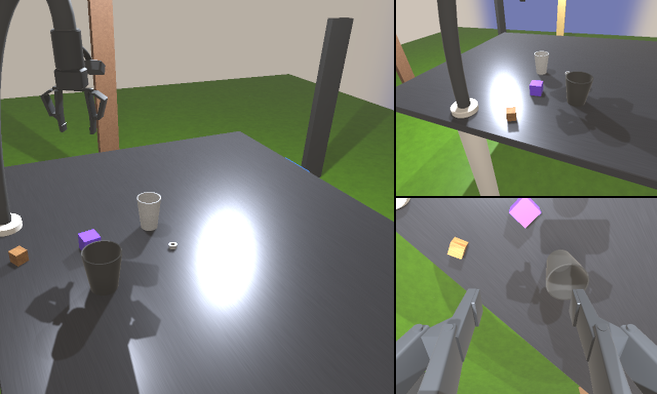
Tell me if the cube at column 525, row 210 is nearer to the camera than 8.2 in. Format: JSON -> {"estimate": false}
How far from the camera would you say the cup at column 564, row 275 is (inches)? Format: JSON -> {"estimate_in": 18.4}
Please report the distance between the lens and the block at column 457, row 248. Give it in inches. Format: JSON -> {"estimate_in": 16.1}
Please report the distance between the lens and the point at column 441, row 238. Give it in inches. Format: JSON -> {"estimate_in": 16.8}
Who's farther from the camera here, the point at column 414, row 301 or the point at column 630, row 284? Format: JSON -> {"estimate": "point at column 414, row 301"}
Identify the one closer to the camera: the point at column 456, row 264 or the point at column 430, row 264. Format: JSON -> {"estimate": "point at column 456, row 264"}
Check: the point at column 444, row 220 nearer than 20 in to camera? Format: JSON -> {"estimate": true}
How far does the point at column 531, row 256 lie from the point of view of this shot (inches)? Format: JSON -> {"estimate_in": 18.1}
